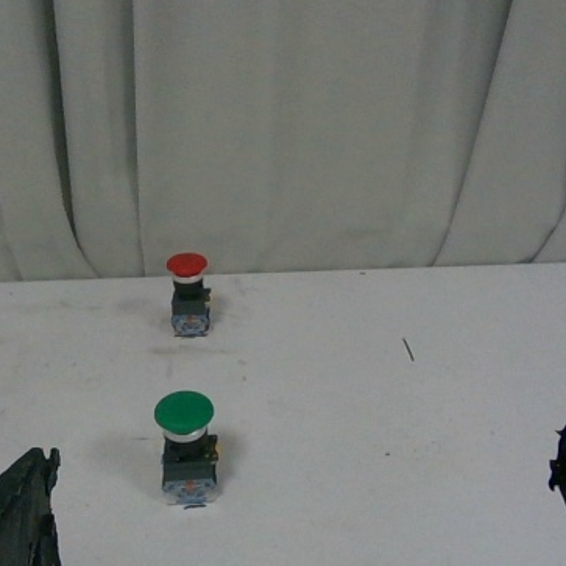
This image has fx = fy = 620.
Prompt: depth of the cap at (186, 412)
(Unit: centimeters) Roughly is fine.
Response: 39

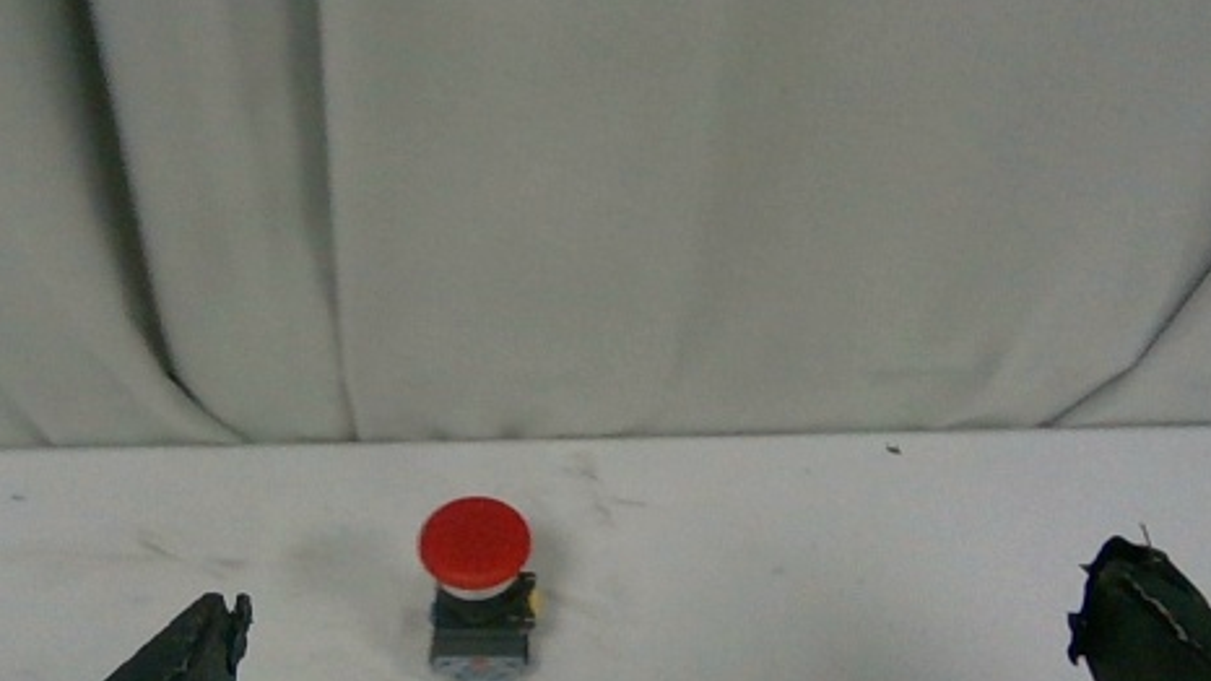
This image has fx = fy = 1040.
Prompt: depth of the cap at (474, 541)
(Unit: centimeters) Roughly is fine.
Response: 35

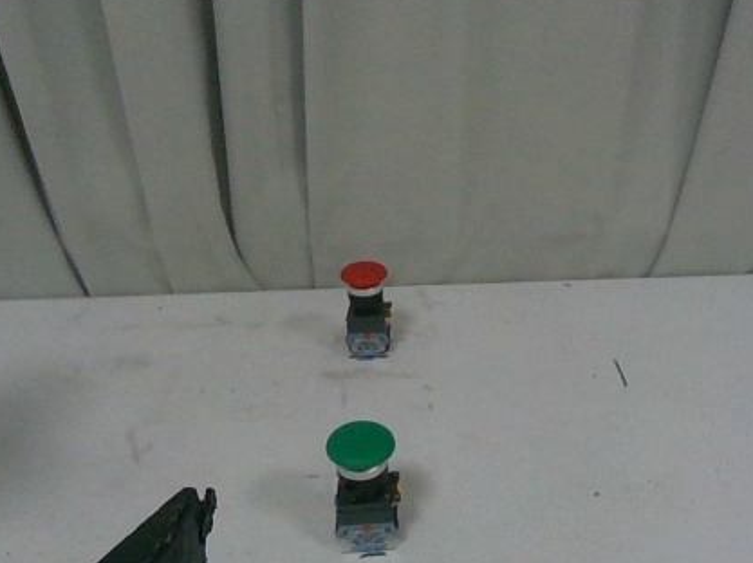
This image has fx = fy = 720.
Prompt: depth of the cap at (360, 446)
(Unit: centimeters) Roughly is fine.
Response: 39

